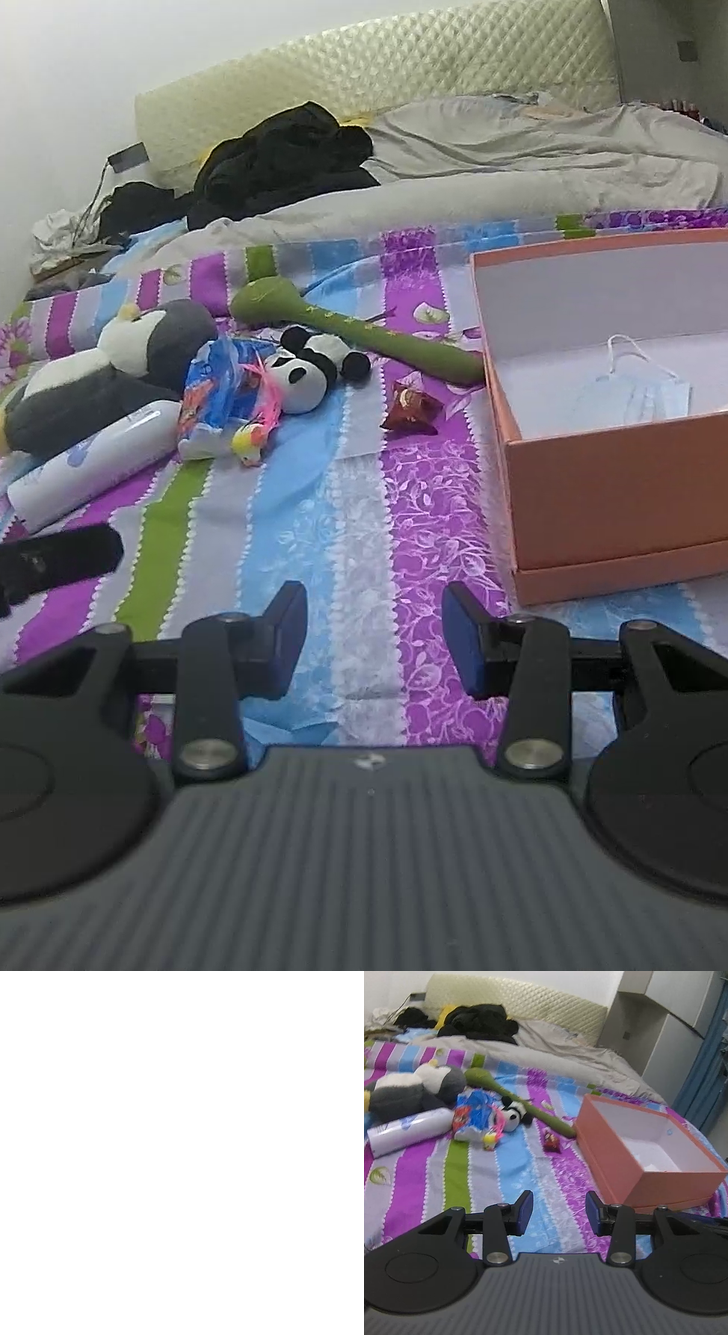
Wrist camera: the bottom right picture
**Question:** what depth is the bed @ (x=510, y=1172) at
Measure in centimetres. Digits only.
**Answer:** 40.2

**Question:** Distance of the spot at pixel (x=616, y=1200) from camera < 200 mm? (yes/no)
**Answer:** No.

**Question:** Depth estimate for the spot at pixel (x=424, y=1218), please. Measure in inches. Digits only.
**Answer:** 10.7

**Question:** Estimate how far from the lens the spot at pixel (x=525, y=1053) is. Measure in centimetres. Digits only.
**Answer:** 79.8

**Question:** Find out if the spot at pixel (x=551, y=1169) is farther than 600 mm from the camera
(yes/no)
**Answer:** No.

